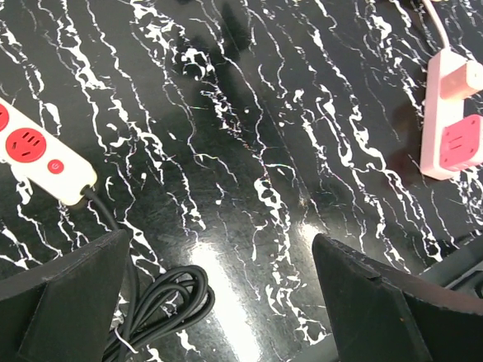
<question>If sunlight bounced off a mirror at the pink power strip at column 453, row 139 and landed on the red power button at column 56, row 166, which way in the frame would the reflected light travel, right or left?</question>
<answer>left</answer>
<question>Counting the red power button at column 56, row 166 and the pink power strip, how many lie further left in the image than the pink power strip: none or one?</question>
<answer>one</answer>
